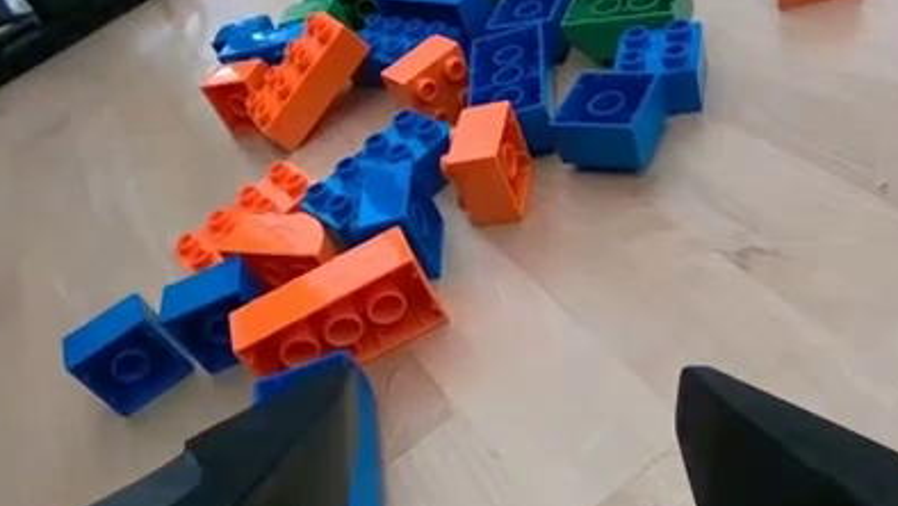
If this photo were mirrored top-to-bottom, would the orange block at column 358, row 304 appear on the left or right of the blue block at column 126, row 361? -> right
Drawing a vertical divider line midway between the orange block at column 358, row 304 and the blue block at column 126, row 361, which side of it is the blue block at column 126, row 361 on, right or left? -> left
